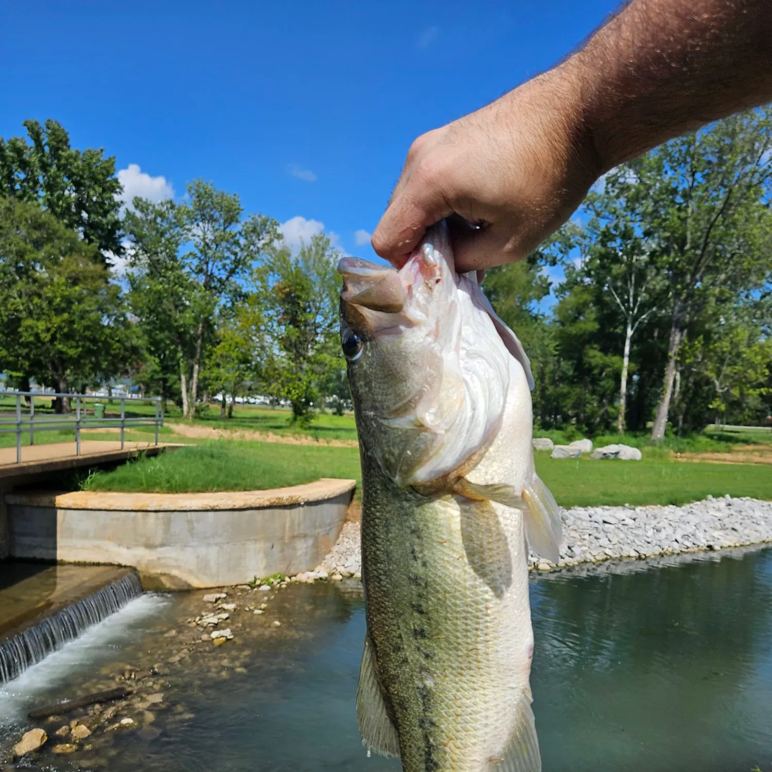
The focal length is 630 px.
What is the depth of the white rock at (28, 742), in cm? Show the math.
Edges: (13, 749), (46, 733)
Physical span ~ 37.4 cm
Span in pixels = sqrt((46 - 13)**2 + (749 - 733)**2) = 37 px
Distance = focal length * physical span / span in pixels = 630 * 37.4 / 37 = 636.8 cm
